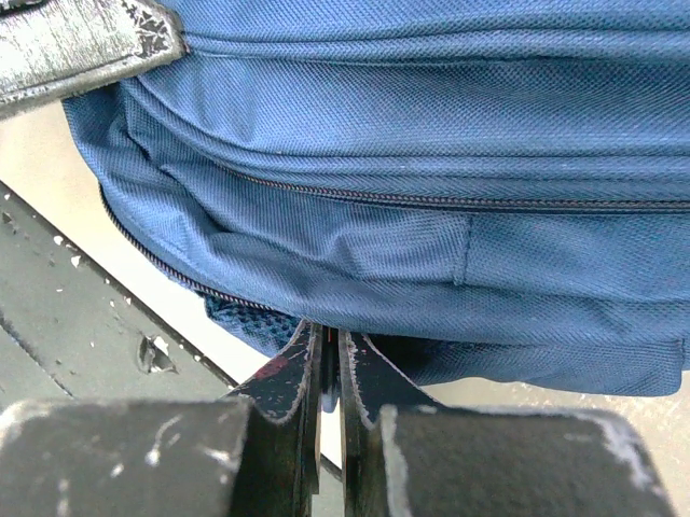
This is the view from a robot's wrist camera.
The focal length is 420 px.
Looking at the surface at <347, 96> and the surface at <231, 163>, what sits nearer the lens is the surface at <347, 96>.
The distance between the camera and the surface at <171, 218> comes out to 141 millimeters.
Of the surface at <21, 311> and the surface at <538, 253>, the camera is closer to the surface at <538, 253>.
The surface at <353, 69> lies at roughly 113 millimeters from the camera.
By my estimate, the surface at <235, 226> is 138 millimeters from the camera.
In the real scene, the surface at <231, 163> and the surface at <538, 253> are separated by 97 millimeters, point to point.
